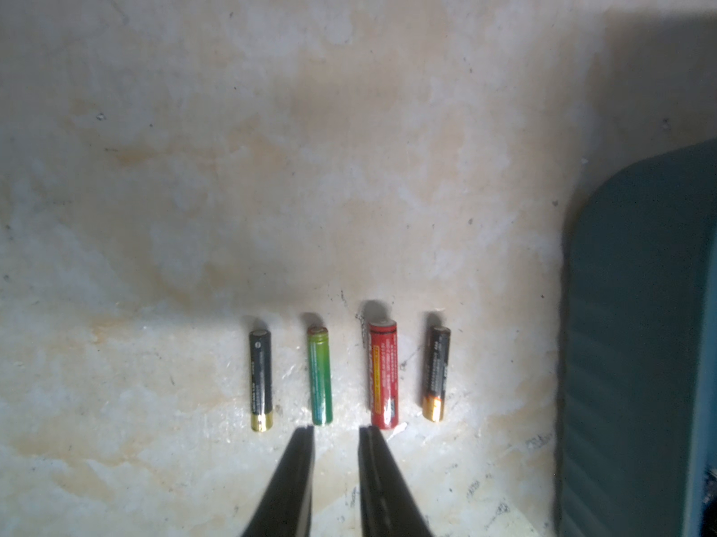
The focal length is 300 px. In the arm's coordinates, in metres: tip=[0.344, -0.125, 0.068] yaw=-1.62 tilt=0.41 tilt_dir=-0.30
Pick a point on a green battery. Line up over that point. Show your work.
Green battery: pixel (317, 333)
Spot straight below the gripper: (334, 376)
Error right in the picture ≈ -0.008 m
Error up in the picture ≈ 0.021 m
Picture right, in the arm's axes = (cos(yaw), sin(yaw)) = (cos(-1.62), sin(-1.62)) = (-0.049, -0.999)
Picture up, in the arm's axes = (-sin(yaw), cos(yaw)) = (0.999, -0.049)
Move = error right * picture right + error up * picture up = -0.008 * (-0.049, -0.999) + 0.021 * (0.999, -0.049) = (0.021, 0.007) m
Target = tip + move = (0.344, -0.125) + (0.021, 0.007) = (0.365, -0.118) m
Length of the move = sqrt(0.021^2 + 0.007^2) = 0.022 m
Lined up to begin with (within 0.02 m)? 0.022 >= 0.02, so no
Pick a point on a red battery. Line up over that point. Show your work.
Red battery: pixel (383, 329)
Spot straight below the gripper: (334, 376)
Error right in the picture ≈ 0.021 m
Error up in the picture ≈ 0.022 m
Picture right, in the arm's axes = (cos(yaw), sin(yaw)) = (cos(-1.62), sin(-1.62)) = (-0.049, -0.999)
Picture up, in the arm's axes = (-sin(yaw), cos(yaw)) = (0.999, -0.049)
Move = error right * picture right + error up * picture up = 0.021 * (-0.049, -0.999) + 0.022 * (0.999, -0.049) = (0.021, -0.022) m
Target = tip + move = (0.344, -0.125) + (0.021, -0.022) = (0.365, -0.147) m
Length of the move = sqrt(0.021^2 + (-0.022)^2) = 0.030 m
Lined up to begin with (within 0.02 m)? 0.030 >= 0.02, so no
